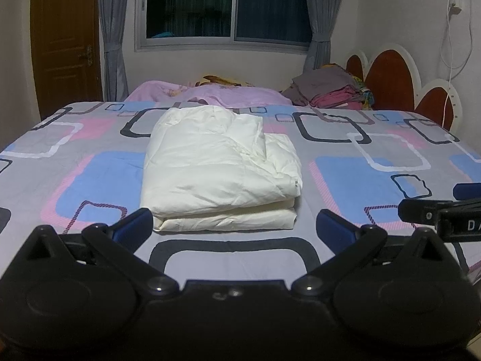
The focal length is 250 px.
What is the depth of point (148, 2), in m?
1.924
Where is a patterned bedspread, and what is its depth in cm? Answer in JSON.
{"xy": [71, 174], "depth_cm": 49.2}
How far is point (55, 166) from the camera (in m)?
0.507
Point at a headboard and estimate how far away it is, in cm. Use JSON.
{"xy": [392, 76], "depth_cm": 157.2}
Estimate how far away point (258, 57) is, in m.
2.232
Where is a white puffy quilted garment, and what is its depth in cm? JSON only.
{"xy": [214, 172], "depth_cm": 38.1}
